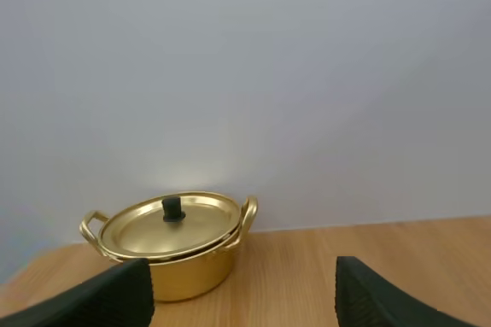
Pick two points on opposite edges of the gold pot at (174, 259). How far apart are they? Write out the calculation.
Actual size ≈ 12.4 cm
Edge pixels: (165, 196), (183, 300)
Size in the image = √((183 - 165)² + (300 - 196)²) = 106 px
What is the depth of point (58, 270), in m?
0.457
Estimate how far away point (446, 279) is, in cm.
39.1
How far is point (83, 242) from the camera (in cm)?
52.3
